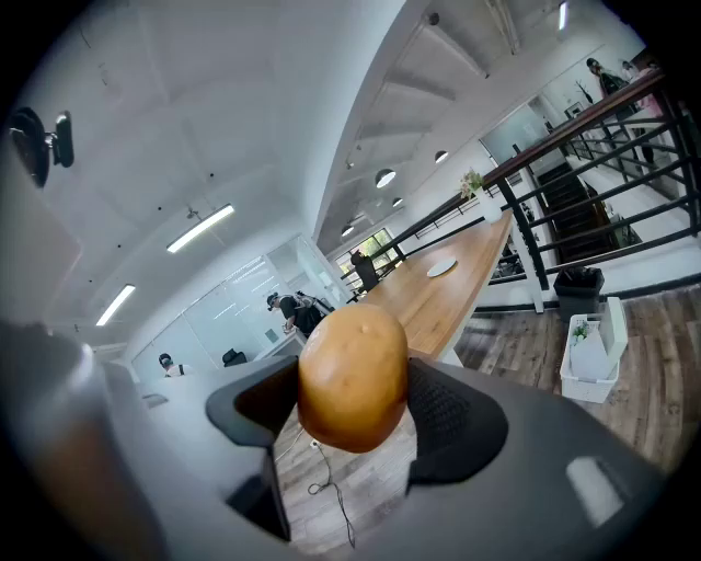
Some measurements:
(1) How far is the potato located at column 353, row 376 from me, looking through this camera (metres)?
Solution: The potato located at column 353, row 376 sits about 0.07 m away.
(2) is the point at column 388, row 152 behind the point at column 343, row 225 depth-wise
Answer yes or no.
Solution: no
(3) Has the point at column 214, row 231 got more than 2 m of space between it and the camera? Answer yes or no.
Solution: yes
